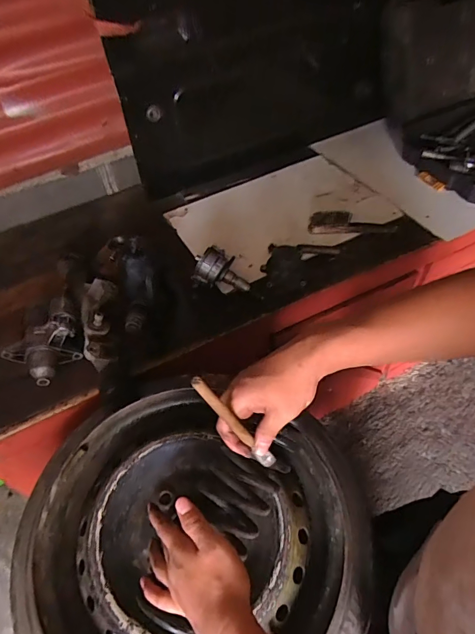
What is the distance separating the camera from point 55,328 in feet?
2.665

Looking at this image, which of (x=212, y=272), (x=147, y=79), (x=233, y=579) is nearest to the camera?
(x=233, y=579)

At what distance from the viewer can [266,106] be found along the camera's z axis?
123.0 cm

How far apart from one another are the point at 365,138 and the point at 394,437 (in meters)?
0.955

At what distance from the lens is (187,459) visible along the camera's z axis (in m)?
0.561

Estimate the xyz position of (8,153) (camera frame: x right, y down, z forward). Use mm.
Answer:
(-533, -379, 999)

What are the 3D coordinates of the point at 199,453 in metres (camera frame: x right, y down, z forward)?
(-0.053, 0.194, 0.563)

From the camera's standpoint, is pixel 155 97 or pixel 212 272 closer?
pixel 212 272

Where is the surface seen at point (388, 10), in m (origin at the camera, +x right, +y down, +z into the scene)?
(0.389, -0.782, 1.108)

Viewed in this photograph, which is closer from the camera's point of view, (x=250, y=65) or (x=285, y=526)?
(x=285, y=526)

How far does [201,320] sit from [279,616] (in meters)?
0.629

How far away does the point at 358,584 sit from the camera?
56.4 cm

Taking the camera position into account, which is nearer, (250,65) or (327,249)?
(327,249)

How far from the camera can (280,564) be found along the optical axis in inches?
18.24

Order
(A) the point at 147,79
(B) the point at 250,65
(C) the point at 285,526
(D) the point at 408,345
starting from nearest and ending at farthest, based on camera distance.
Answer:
(D) the point at 408,345 → (C) the point at 285,526 → (A) the point at 147,79 → (B) the point at 250,65

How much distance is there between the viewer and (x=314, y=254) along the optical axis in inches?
38.16

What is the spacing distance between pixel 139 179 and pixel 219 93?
0.321m

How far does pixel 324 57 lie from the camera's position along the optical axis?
111.2 centimetres

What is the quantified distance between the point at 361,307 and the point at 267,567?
68.6cm

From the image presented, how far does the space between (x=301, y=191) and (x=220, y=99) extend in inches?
13.18

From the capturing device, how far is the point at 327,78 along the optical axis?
1183 mm

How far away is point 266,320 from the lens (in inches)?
35.77

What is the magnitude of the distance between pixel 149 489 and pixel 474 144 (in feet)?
3.852
